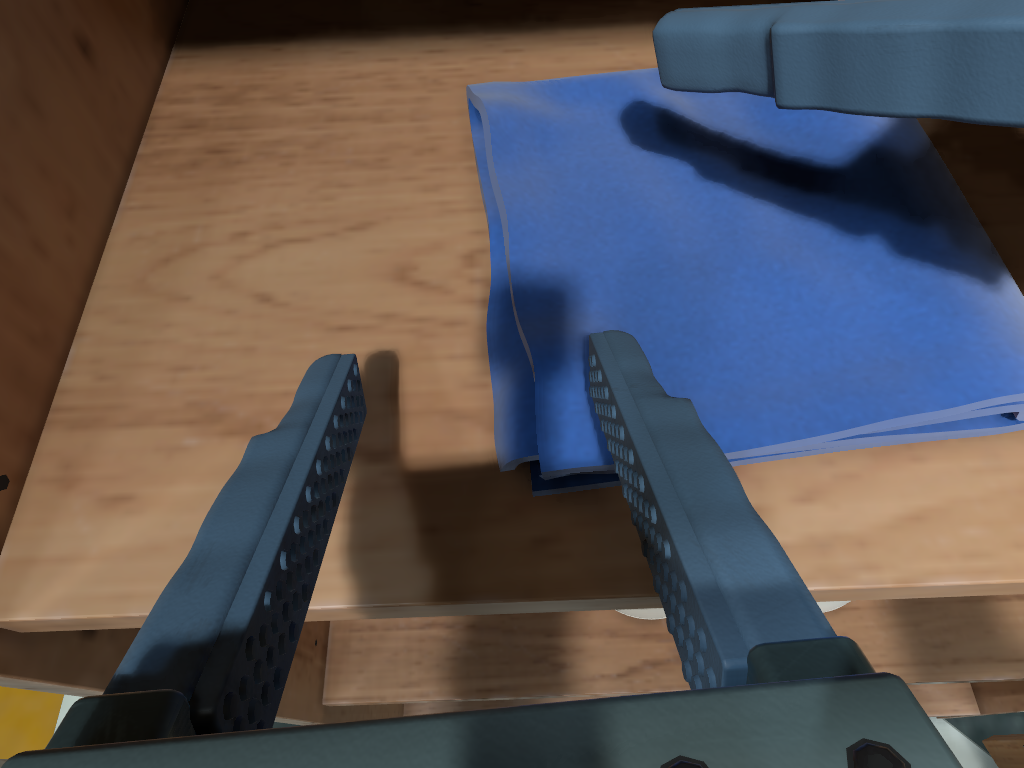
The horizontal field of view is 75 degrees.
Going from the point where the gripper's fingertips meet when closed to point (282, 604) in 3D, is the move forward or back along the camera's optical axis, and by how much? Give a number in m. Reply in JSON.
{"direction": "back", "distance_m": 0.069}

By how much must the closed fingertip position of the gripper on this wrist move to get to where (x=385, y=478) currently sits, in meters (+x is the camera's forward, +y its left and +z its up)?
(0.033, 0.029, -0.031)

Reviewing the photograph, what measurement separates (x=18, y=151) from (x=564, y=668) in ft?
1.442

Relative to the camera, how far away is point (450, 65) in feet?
0.962

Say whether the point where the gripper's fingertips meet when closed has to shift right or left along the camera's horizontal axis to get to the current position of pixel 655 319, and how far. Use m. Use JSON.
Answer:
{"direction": "right", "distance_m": 0.052}

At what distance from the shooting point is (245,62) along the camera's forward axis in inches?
11.75

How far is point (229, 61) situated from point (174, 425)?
0.181 m

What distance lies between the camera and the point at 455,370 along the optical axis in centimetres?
21.8

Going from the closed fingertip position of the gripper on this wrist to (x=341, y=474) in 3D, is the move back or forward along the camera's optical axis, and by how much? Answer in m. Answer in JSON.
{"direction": "back", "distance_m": 0.030}

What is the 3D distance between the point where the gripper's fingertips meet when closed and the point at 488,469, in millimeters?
44

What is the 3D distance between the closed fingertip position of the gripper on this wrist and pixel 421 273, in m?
0.082

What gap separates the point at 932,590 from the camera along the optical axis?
0.612ft

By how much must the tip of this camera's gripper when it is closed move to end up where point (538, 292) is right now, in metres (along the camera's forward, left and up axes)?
(0.037, -0.017, 0.025)

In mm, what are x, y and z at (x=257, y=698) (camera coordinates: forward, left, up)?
(87, 33, -41)

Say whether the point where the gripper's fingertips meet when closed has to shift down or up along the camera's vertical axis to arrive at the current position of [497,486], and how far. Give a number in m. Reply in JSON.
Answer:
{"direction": "down", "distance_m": 0.033}

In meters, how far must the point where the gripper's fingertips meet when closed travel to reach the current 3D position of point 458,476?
0.045

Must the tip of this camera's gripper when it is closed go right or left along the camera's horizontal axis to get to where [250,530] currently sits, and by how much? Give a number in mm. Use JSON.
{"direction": "left", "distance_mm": 31}

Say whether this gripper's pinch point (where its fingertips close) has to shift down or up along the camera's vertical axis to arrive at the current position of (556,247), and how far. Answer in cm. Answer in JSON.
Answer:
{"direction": "up", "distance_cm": 4.1}

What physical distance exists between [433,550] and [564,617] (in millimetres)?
347

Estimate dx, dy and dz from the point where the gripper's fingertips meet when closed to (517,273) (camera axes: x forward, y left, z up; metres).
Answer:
(0.040, -0.011, 0.031)
